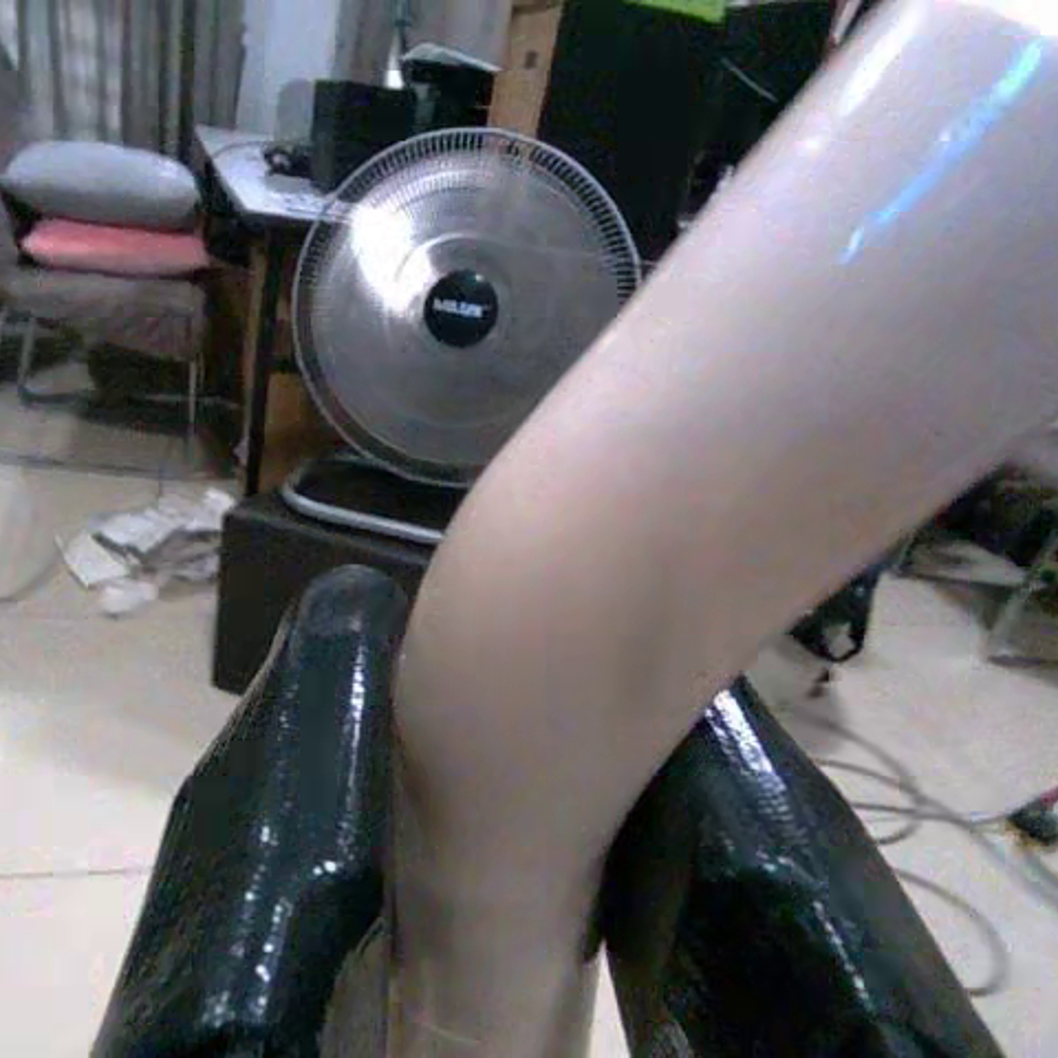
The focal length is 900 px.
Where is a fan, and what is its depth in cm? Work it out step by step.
Position in the image: (472, 258)
Edges: (331, 421), (561, 153)
Span in pixels = sqrt((561 - 331)^2 + (421 - 153)^2) = 353 px
Physical span: about 41.8 cm
Depth = focal length * physical span / span in pixels = 900 * 41.8 / 353 = 106.6 cm
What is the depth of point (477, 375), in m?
1.093
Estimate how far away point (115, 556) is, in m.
1.470
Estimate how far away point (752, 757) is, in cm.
6.3
